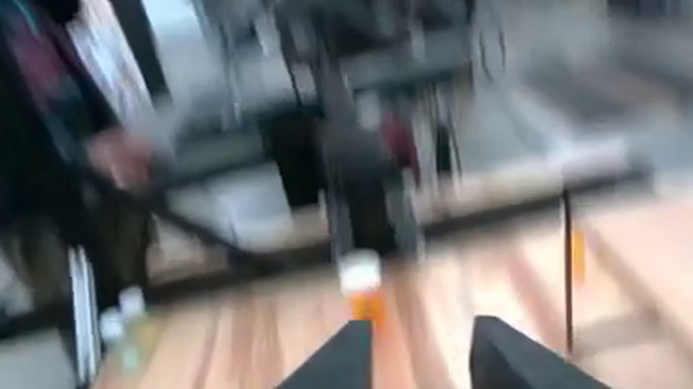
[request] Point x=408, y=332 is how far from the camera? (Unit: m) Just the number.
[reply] 0.617
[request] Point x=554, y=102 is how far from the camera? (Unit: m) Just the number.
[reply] 2.982
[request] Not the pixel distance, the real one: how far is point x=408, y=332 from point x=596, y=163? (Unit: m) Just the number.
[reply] 0.412
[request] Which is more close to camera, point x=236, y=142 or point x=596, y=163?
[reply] point x=596, y=163
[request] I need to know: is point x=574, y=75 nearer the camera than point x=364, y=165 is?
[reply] No.
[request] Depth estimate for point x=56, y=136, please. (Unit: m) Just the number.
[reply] 0.739
